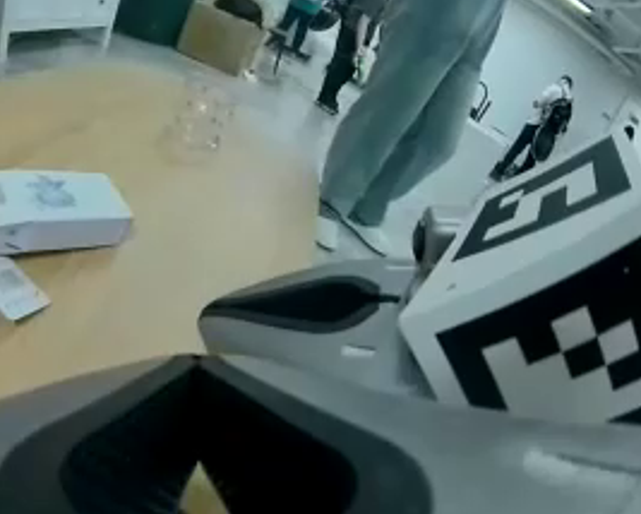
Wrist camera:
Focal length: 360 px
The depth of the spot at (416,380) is 12.5 cm.
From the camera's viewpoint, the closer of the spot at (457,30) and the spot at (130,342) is the spot at (130,342).
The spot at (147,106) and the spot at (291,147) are 29.2 cm apart.
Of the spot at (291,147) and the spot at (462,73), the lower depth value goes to the spot at (291,147).
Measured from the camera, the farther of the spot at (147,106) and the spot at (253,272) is the spot at (147,106).
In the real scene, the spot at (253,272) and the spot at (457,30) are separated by 96.3 cm, point to point.
